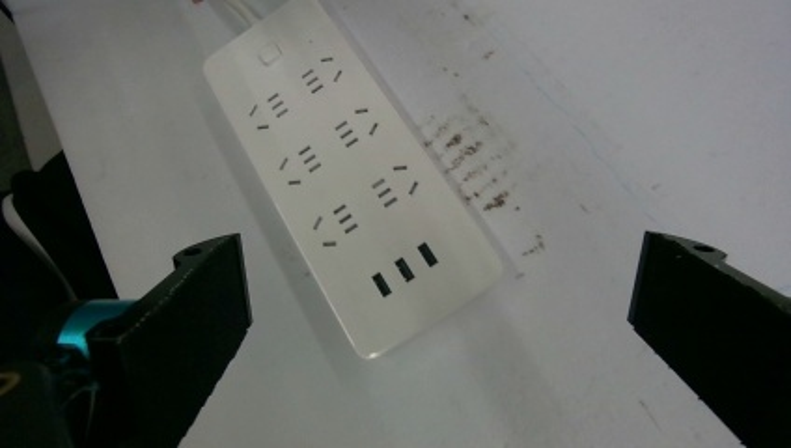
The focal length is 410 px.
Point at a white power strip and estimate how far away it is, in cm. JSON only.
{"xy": [400, 254], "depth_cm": 20.7}
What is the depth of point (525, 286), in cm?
22.0
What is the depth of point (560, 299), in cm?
21.5
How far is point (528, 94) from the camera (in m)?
0.243
